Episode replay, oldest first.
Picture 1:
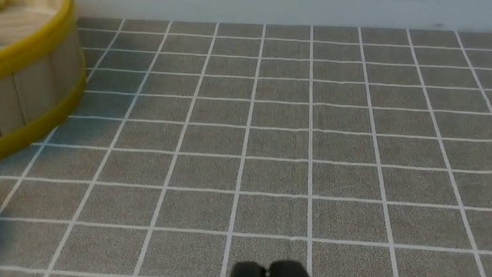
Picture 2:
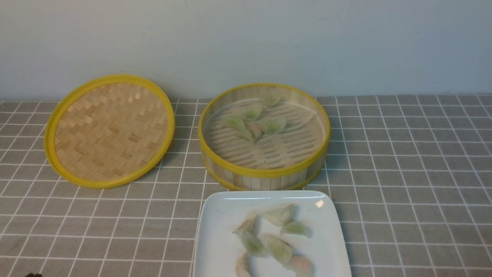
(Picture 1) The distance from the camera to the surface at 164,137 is 17.3 in.
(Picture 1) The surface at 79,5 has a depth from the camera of 24.1 in.
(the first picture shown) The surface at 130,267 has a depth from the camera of 13.0 in.
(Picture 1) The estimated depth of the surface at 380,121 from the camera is 18.1 in.
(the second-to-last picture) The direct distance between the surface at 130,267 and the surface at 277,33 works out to 13.0 in.
